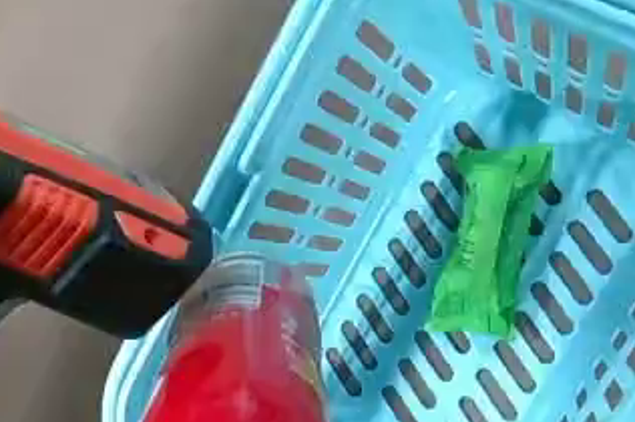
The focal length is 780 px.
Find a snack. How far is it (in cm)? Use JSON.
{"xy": [485, 236], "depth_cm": 46.1}
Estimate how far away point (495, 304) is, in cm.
46.9
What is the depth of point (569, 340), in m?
0.483
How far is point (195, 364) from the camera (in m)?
0.181
